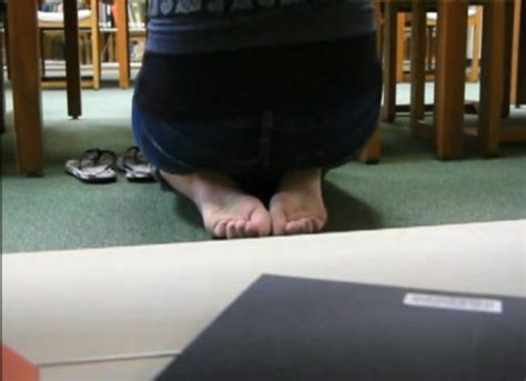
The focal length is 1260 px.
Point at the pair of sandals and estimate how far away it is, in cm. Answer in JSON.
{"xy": [110, 166], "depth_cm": 261.0}
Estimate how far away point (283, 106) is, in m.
1.925
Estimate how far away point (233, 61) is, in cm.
190.7
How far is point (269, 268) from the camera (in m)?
1.553
